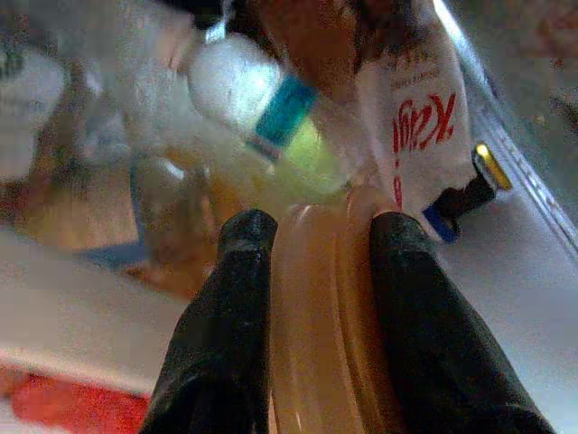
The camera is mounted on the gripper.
Between the spot at pixel (278, 348) and the spot at pixel (304, 389), how far is it (inches)? -> 0.4 inches
What depth does the camera see the spot at pixel (437, 276) at (inches)? -> 2.7 inches
Range to the spot at pixel (284, 92) (inches)? -> 8.3 inches
the spot at pixel (304, 389) further than 1 inch from cam
(yes/no) -> yes
I'd like the distance from the camera to the spot at pixel (377, 273). [inches] -> 3.0 inches
